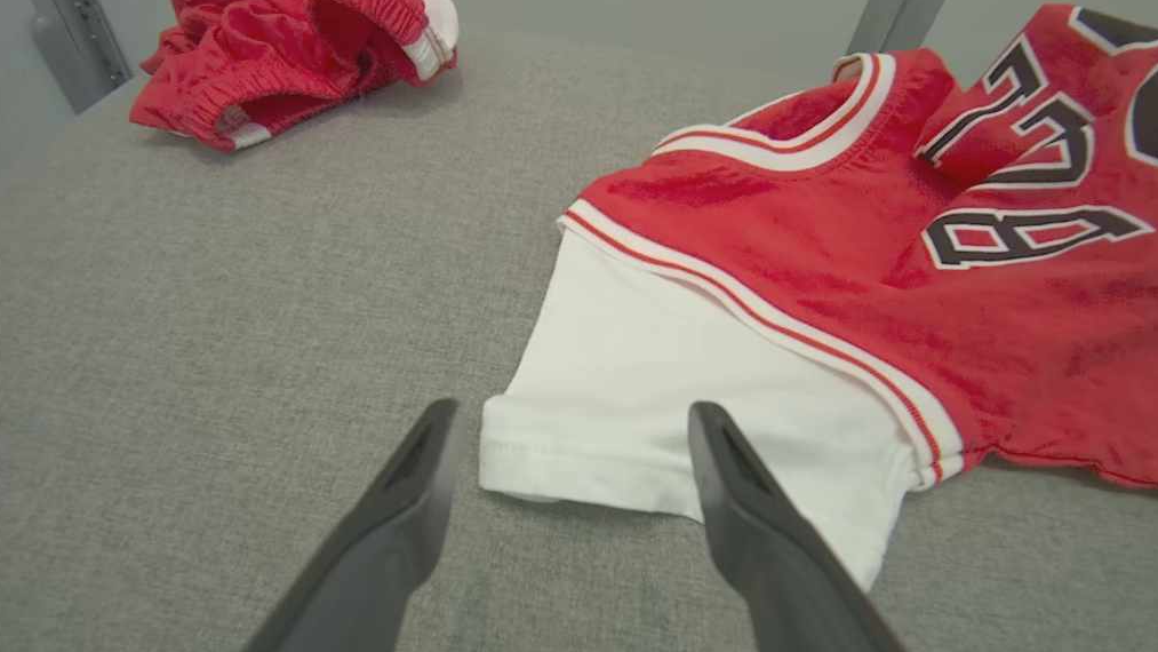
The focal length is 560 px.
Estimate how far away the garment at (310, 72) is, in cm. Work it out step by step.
Actual size: about 13.5 cm
Endpoints: (149, 72), (438, 72)
Size in the image = 438 - 149 = 289 px
Distance from the camera = focal length * actual size / size in the image = 560 * 13.5 / 289 = 26.2 cm
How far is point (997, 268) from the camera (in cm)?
19.2
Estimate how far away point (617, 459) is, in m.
0.155
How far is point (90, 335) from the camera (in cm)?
19.0
